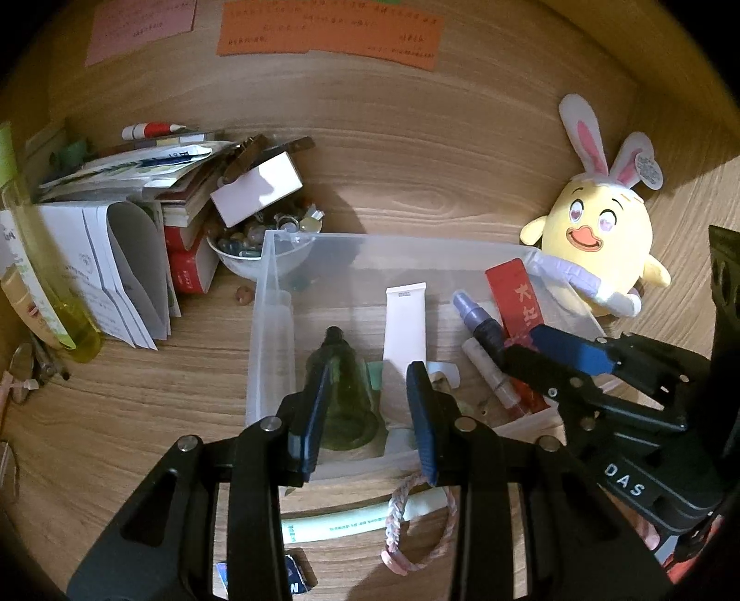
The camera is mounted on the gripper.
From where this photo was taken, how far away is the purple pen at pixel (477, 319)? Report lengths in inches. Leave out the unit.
9.5
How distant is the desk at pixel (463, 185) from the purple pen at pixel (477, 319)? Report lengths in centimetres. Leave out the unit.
16.7
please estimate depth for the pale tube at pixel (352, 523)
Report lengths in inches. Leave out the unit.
4.8
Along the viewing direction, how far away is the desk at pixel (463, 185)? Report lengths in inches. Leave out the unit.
12.0
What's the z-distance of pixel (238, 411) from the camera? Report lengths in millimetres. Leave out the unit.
171
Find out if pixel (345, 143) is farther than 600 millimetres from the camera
no
